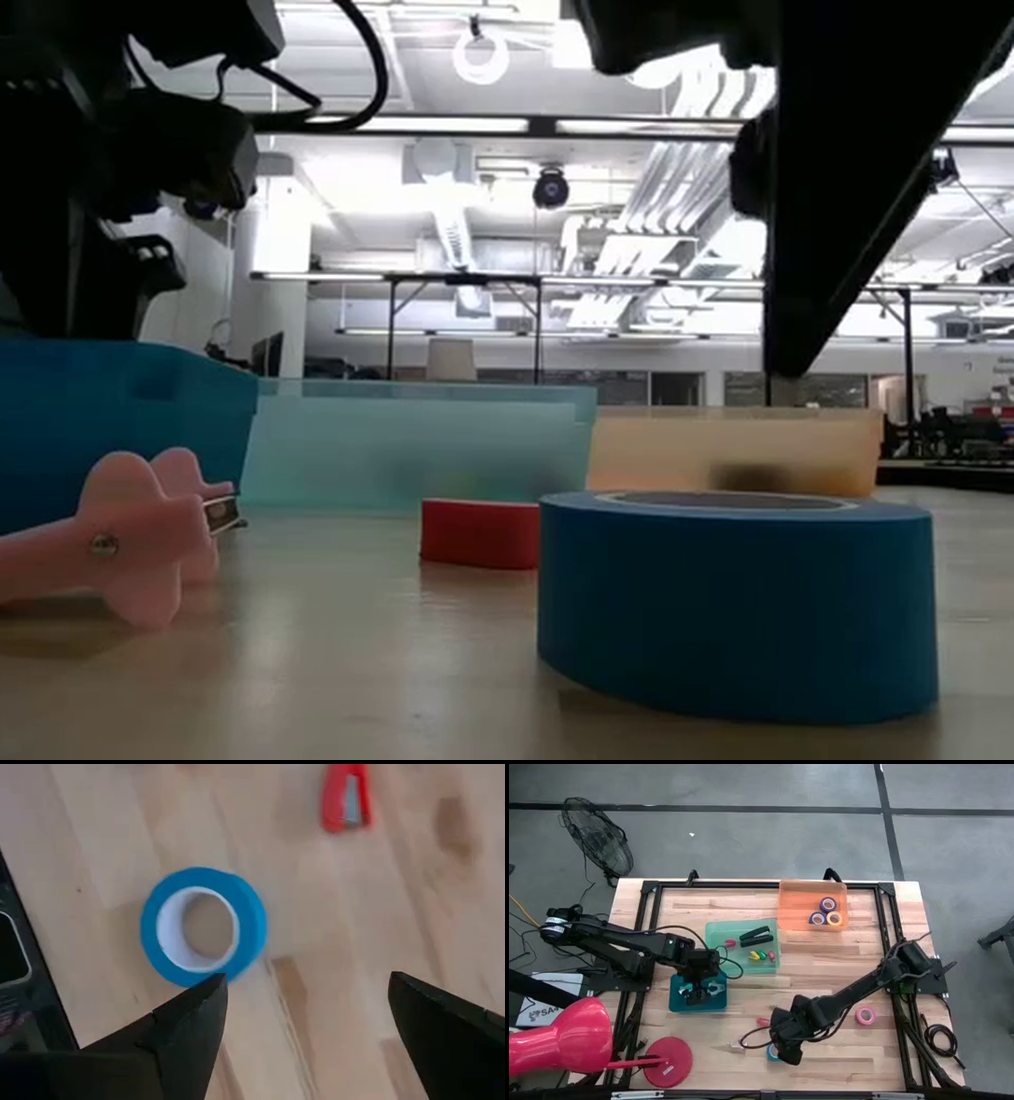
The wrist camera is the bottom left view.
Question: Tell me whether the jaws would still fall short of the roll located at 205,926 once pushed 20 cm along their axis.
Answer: no

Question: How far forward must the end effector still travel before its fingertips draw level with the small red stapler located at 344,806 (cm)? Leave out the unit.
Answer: 6

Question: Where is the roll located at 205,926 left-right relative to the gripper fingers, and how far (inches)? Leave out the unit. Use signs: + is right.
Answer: -2

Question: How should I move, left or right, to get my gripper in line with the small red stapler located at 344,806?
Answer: right

